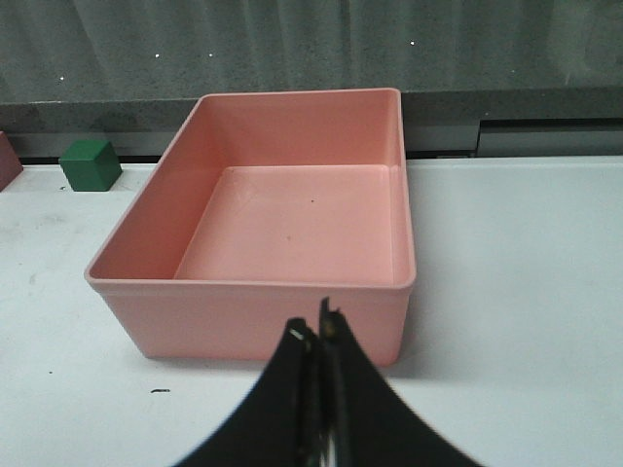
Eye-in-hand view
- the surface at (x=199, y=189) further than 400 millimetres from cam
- Yes
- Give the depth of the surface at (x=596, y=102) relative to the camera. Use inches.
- 21.2 inches
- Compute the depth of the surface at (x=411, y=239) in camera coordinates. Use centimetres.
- 34.6 centimetres
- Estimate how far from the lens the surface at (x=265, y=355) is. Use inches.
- 15.2 inches
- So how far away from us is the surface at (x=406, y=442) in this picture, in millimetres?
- 66 millimetres
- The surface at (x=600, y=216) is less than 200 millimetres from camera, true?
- No
